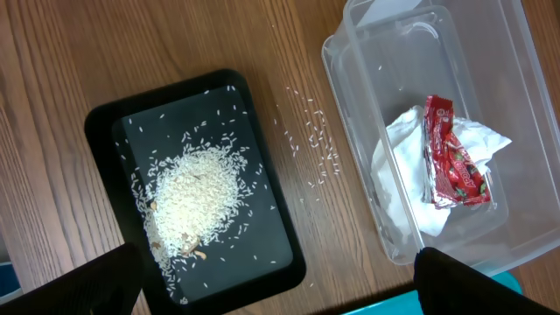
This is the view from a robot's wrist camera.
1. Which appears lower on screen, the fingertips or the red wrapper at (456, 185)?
The fingertips
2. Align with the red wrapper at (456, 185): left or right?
right
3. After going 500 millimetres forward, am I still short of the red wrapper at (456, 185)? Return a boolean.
False
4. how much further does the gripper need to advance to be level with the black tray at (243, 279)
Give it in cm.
19.1
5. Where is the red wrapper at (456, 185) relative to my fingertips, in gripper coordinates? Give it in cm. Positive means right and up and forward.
[20.6, -10.2, 21.5]
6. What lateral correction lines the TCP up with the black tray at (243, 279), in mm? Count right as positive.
-49
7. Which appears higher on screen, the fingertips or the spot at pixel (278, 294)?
The fingertips
